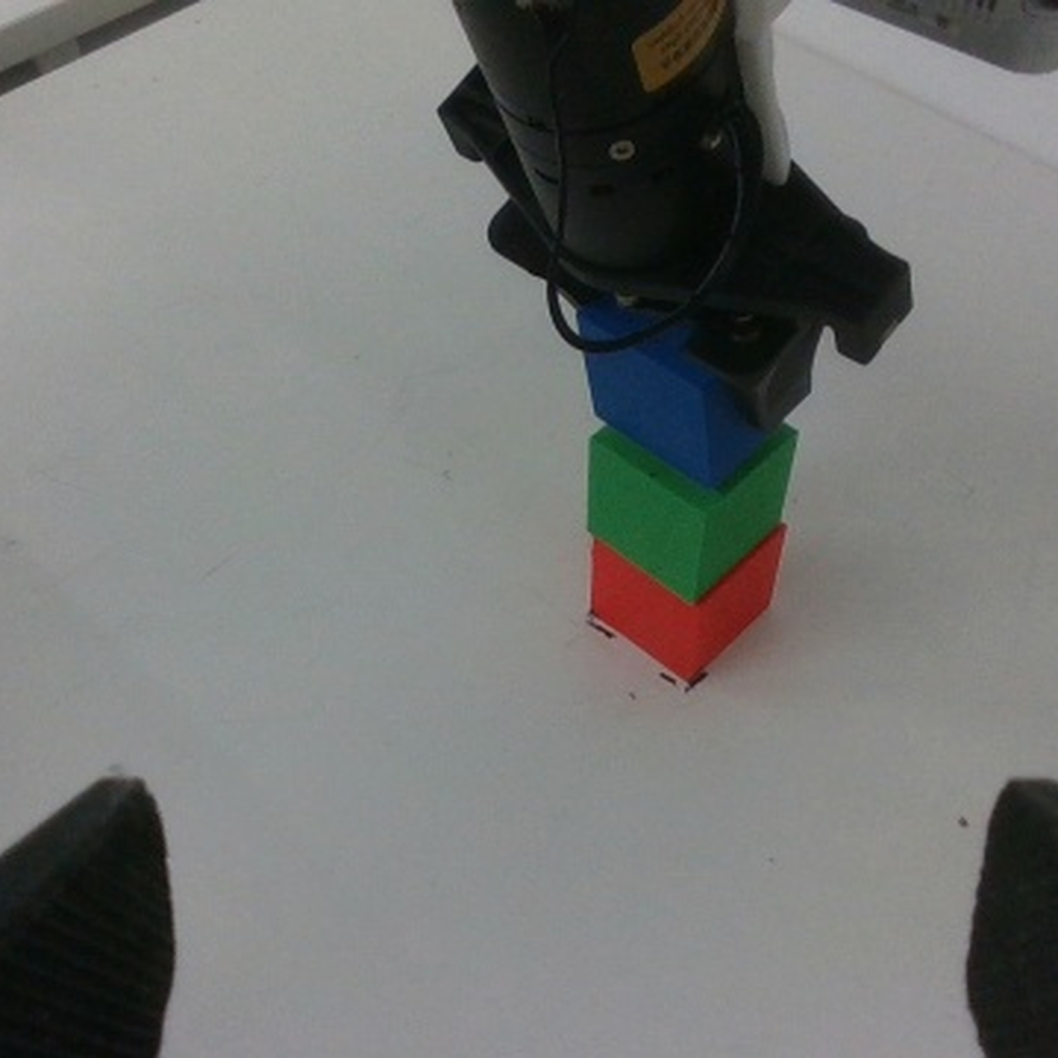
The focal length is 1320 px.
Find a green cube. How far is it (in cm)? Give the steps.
Pixel: (680, 527)
Edges: (589, 514), (780, 514)
Apparent size = 780 − 589 = 191 px
Actual size ≈ 6.5 cm
Distance = focal length × actual size / apparent size = 1320 × 6.5 / 191 = 44.9 cm
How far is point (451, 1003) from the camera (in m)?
0.423
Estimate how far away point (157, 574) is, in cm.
53.2
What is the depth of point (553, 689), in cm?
49.5
